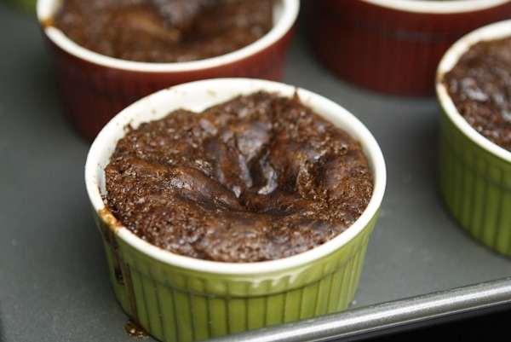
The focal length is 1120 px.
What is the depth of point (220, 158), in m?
0.352
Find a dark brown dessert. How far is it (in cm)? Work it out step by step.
Position in the image: (238, 179)
Endpoints: (108, 184), (371, 176)
Apparent size = √((371 − 108)² + (184 − 176)²) = 263 px
True size ≈ 8.0 cm
Distance from the camera = focal length × true size ÷ apparent size = 1120 × 8.0 ÷ 263 = 34.1 cm
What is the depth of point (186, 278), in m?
0.310
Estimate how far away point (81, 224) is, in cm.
37.9
